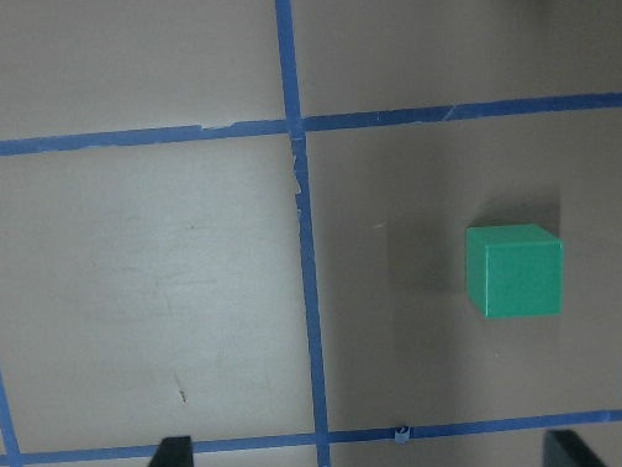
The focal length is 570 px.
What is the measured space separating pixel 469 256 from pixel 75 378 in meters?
0.303

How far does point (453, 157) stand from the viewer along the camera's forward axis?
390mm

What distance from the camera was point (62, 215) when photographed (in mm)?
401

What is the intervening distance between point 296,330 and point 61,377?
0.181 m

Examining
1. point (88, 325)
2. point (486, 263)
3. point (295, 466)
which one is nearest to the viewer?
point (486, 263)

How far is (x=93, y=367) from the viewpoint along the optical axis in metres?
0.429

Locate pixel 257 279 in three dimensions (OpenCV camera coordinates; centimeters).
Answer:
(-3.9, 3.3, 41.2)

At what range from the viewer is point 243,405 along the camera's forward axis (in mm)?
436

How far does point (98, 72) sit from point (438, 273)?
269 millimetres

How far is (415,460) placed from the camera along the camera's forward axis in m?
0.447

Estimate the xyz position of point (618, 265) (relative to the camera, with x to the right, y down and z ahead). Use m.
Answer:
(0.221, 0.023, 0.408)

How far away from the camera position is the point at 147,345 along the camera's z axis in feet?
1.392

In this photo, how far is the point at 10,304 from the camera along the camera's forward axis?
0.417 m

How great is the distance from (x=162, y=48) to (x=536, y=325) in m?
0.326

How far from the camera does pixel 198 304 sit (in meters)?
0.416

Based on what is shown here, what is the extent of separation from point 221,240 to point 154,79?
116 millimetres

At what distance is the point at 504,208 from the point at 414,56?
121mm

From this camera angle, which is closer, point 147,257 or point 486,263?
point 486,263

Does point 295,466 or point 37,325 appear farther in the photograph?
point 295,466

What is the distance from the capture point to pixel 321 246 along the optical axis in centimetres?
40.5

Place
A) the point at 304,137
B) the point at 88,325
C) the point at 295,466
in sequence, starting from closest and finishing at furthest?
the point at 304,137, the point at 88,325, the point at 295,466

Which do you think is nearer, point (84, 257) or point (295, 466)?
point (84, 257)

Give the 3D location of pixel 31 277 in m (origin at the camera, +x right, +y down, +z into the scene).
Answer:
(-0.200, 0.031, 0.412)
